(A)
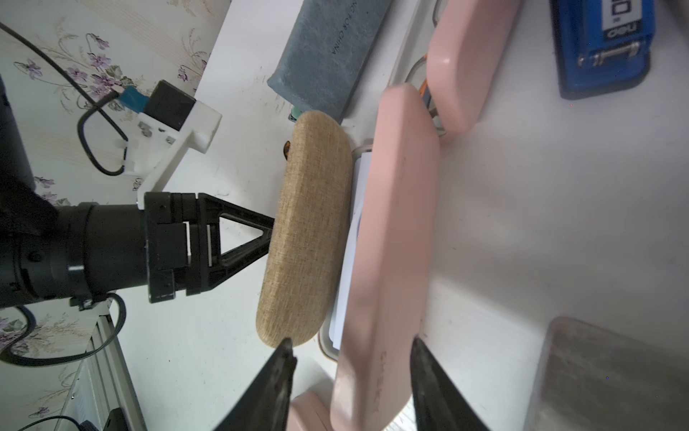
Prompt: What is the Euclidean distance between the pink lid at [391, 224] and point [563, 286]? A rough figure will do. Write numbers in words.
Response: one hundred five millimetres

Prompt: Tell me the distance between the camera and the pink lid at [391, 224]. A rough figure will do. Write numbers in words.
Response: one hundred fifteen millimetres

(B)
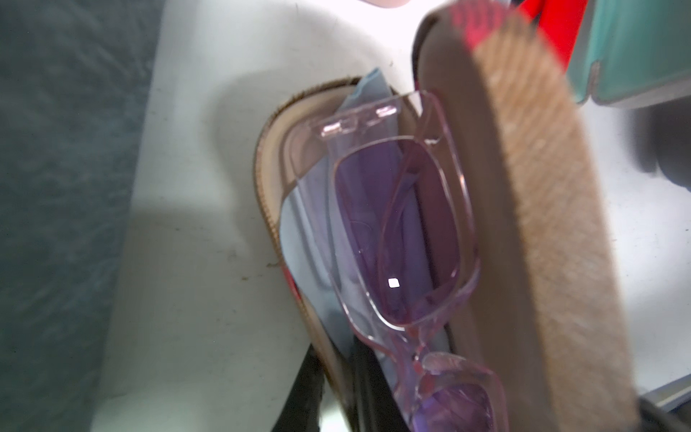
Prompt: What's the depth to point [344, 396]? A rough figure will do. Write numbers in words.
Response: eighty millimetres

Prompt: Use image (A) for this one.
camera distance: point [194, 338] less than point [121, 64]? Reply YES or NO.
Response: YES

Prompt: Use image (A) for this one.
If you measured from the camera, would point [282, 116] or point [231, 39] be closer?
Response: point [282, 116]

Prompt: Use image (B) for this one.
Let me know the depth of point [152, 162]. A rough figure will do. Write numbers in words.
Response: seventy-five millimetres

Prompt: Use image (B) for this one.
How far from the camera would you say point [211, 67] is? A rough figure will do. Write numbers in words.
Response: seventy-seven millimetres

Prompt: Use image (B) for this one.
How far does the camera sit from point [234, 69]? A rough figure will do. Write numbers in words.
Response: seventy-nine millimetres

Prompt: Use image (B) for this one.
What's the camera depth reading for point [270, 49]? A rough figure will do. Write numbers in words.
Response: eighty-two millimetres

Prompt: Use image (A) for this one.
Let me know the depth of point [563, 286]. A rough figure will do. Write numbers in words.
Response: one hundred thirty-three millimetres

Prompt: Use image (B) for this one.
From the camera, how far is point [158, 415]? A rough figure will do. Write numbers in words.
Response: eighty-three millimetres

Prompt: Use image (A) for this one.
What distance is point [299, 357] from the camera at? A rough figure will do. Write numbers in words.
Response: two hundred fifteen millimetres

